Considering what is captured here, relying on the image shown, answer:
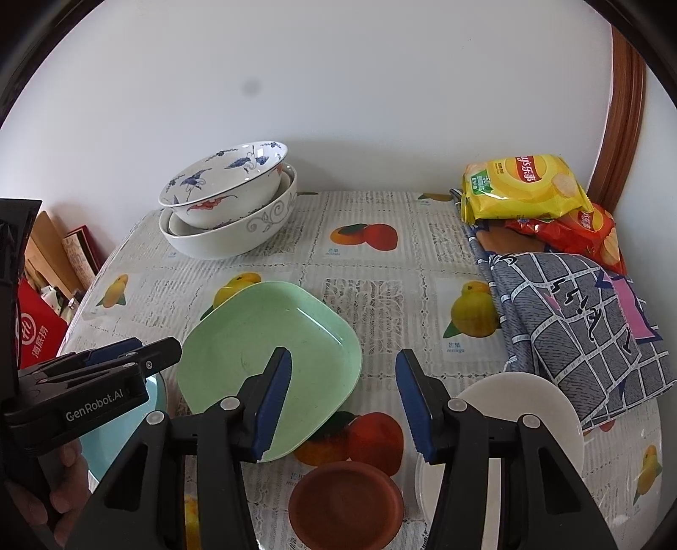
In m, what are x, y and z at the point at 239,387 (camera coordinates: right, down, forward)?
(-0.092, 0.087, 0.205)

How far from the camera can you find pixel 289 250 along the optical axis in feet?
1.020

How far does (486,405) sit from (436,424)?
107mm

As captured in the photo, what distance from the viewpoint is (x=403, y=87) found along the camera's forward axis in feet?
0.945

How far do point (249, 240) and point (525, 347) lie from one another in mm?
296

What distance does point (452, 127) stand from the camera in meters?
0.323

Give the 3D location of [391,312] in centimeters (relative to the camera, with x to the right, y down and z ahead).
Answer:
(4.6, 2.2, 24.6)

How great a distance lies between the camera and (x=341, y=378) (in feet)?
0.683

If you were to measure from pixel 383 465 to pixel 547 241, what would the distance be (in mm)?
338

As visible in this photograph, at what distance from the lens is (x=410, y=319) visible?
241 millimetres

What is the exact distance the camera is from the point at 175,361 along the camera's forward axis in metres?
0.150

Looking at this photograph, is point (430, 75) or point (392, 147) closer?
point (430, 75)

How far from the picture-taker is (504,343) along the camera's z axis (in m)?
0.215

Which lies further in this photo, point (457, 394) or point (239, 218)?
point (239, 218)

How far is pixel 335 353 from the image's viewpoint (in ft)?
0.734

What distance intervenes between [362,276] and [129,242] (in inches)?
17.99

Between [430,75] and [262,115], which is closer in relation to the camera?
[430,75]

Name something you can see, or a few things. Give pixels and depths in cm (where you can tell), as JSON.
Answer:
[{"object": "cloth", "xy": [584, 322]}, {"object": "green plate", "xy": [310, 356], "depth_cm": 22.3}, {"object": "small dish", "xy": [345, 504], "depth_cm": 13.0}]
